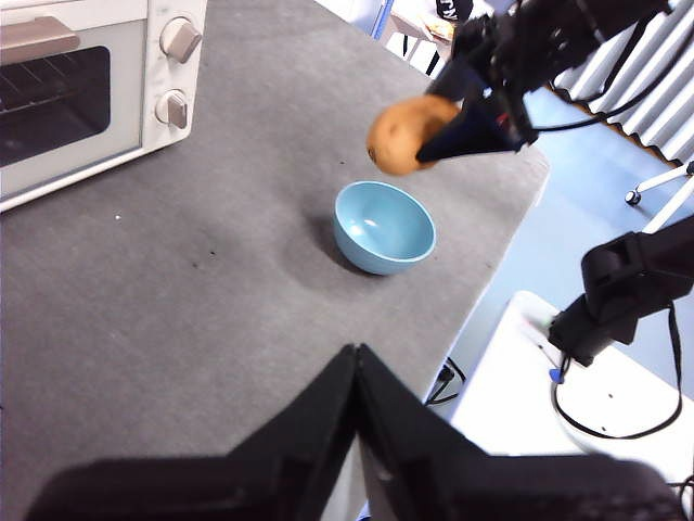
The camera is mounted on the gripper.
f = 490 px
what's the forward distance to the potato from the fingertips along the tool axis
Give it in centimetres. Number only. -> 29.9
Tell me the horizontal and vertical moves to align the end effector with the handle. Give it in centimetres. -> left 21.0 / up 9.6
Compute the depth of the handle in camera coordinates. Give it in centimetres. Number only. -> 32.9
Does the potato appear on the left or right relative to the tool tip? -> right
